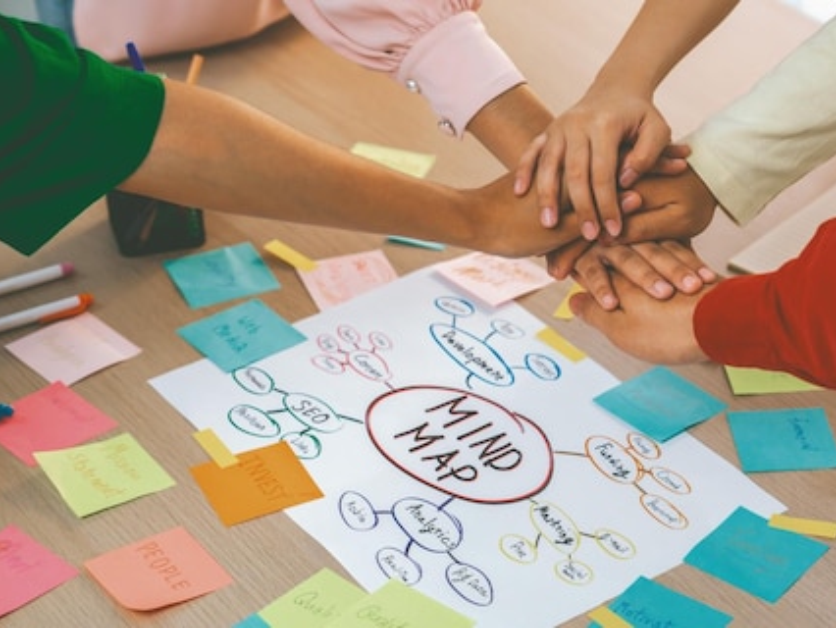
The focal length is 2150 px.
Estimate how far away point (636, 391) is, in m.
1.575
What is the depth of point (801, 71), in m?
1.714
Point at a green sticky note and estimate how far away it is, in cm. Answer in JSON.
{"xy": [103, 473], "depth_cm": 146.1}
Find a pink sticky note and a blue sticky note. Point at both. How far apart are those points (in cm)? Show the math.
Pink sticky note: pixel (157, 572), depth ≈ 139.6 cm
Blue sticky note: pixel (754, 556), depth ≈ 144.0 cm
Offset across the image ≈ 39.2 cm
Depth offset = 144.0 - 139.6 = 4.4 cm
Straight-line distance = √(offset across the image² + depth offset²) = √(39.2² + 4.4²) = 39.4 cm
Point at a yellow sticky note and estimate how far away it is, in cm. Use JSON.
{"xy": [395, 157], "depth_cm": 183.3}
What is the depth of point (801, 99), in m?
1.712
